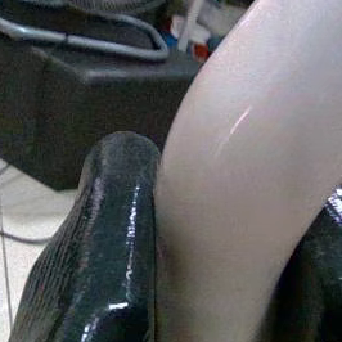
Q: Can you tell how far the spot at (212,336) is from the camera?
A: About 7.3 cm.
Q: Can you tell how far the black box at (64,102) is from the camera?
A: About 99.6 cm.
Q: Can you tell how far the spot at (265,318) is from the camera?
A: About 7.3 cm.
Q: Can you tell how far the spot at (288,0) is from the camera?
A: About 5.8 cm.
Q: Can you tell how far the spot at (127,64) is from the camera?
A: About 104.0 cm.
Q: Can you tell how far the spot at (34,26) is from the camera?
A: About 100.9 cm.
